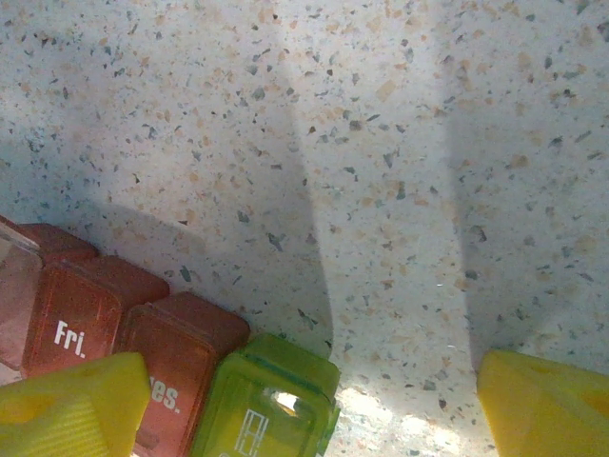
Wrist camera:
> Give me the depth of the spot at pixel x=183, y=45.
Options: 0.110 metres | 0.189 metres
0.110 metres
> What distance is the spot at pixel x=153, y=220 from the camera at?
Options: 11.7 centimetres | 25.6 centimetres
11.7 centimetres
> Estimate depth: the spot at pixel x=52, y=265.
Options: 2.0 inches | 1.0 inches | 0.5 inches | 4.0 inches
4.0 inches
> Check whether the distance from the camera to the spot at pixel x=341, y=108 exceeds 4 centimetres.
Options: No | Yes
Yes
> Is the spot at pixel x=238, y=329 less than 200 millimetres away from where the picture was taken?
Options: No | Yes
Yes
